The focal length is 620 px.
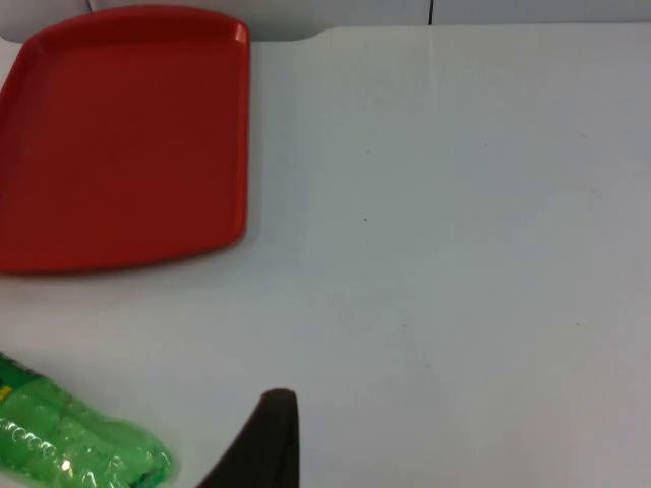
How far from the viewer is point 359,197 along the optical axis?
1.791ft

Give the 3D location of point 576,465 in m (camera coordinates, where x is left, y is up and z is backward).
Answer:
(-0.156, -0.126, -0.388)

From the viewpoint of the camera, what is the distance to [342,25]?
0.73 m

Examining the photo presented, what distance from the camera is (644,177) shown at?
548 mm

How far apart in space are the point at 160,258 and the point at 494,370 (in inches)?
10.41

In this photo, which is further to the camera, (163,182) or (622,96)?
(622,96)

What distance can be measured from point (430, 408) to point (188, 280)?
213 mm

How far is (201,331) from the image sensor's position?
0.46 metres

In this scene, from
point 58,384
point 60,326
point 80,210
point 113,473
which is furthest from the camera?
point 80,210

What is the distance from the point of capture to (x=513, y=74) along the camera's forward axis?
654 mm

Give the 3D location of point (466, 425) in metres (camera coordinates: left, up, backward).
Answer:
(-0.093, -0.107, -0.407)

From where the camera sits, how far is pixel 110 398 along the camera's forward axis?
1.411ft

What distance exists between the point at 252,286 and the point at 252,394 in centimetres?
9.5

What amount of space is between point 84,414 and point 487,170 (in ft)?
1.27

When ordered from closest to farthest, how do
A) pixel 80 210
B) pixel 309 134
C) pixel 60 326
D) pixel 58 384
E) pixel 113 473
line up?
pixel 113 473 → pixel 58 384 → pixel 60 326 → pixel 80 210 → pixel 309 134

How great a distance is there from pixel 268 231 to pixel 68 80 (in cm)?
32.0

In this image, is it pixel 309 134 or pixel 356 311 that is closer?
pixel 356 311

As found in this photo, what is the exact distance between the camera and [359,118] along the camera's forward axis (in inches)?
24.34

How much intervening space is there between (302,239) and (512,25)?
396 millimetres

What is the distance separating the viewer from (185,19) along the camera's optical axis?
708 millimetres

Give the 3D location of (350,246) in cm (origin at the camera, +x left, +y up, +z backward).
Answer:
(-2.2, 1.3, -51.0)

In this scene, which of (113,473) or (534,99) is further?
(534,99)

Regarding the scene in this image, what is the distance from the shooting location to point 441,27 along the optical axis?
0.72 meters
